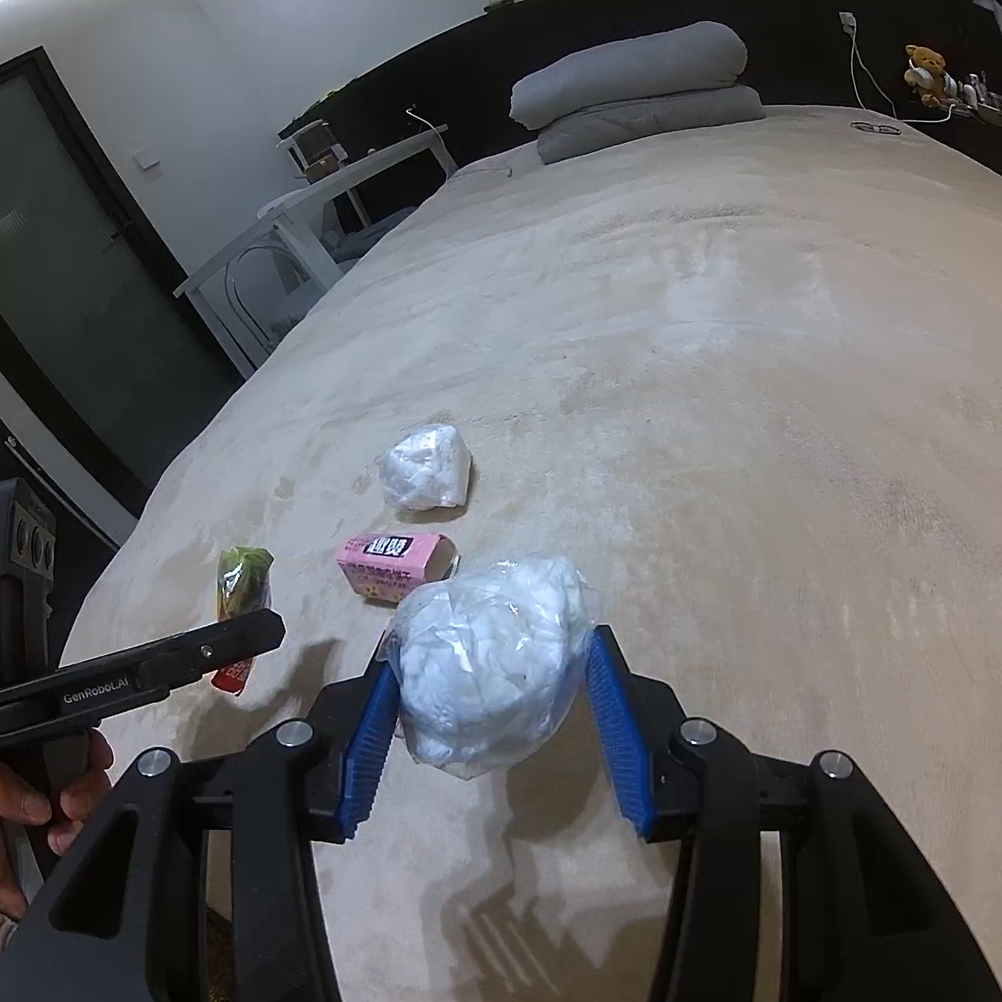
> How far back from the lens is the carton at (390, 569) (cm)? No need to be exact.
I'd estimate 24 centimetres.
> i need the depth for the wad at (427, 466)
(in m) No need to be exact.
0.27 metres.
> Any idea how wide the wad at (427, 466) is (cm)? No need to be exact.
Looks like 6 centimetres.
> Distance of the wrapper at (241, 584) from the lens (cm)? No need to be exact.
The camera is 20 centimetres from the wrapper at (241, 584).
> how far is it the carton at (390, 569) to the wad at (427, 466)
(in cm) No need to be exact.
Close to 7 centimetres.
